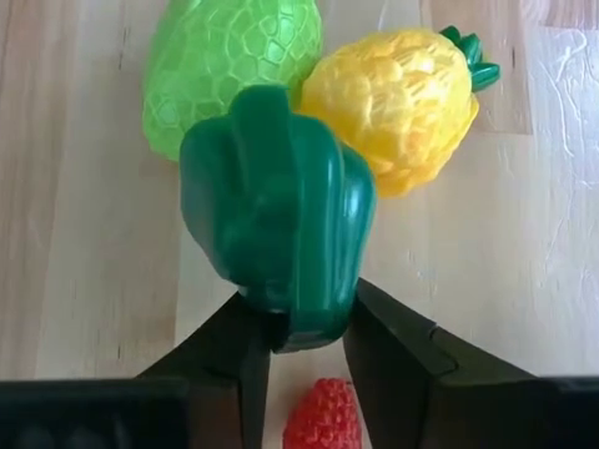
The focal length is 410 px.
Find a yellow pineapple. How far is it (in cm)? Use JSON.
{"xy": [391, 87], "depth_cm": 10.6}
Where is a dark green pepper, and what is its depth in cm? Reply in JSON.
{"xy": [276, 186], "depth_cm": 7.2}
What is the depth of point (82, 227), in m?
0.139
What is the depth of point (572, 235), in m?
0.151
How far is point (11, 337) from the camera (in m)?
0.131
